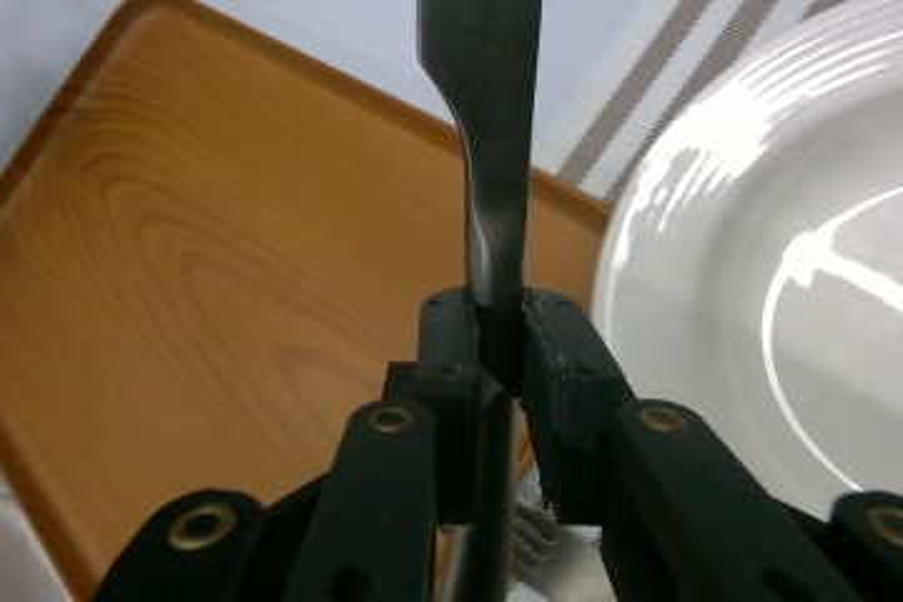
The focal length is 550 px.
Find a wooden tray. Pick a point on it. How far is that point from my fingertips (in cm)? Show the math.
Where the fingertips would meet: pixel (493, 332), depth: about 11.2 cm
Wooden tray: pixel (209, 244), depth: about 27.9 cm
Forward = object depth - fingertip depth = 27.9 - 11.2 = 16.7 cm
Right of the fingertips: about -13.2 cm
Down from the fingertips: about -3.5 cm
Distance = sqrt(forward^2 + right^2 + down^2) = sqrt(16.7^2 + (-13.2)^2 + (-3.5)^2) = 21.6 cm
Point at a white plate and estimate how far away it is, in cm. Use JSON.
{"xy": [788, 307], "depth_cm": 17.3}
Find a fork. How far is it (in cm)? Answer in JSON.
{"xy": [555, 563], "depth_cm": 18.3}
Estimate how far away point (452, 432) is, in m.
0.070
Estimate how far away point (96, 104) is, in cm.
34.9
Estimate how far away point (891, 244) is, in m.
0.168
